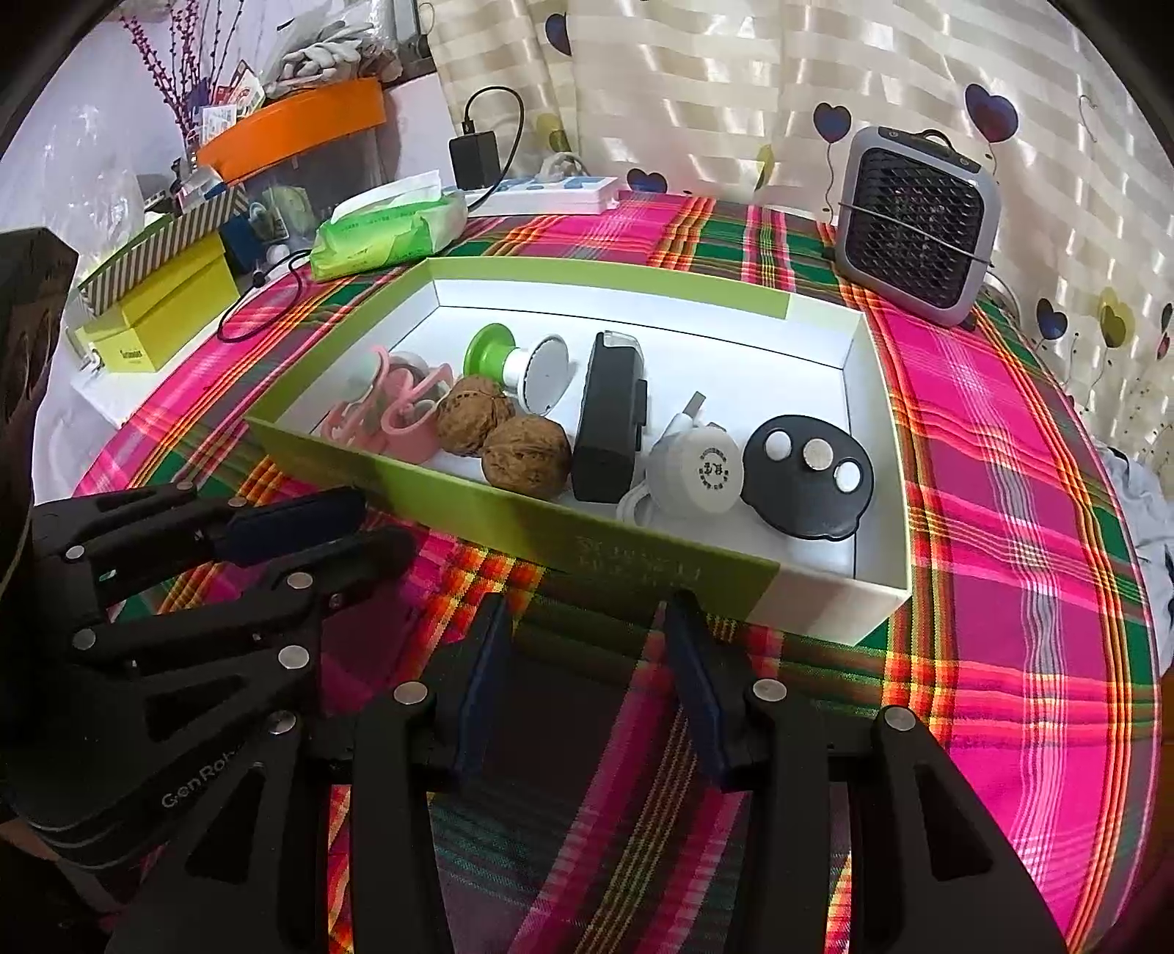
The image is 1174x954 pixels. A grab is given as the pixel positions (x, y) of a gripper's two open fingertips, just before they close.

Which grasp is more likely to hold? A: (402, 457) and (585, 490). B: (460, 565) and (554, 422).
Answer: B

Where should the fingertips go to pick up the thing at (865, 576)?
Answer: [[446, 556], [520, 407]]

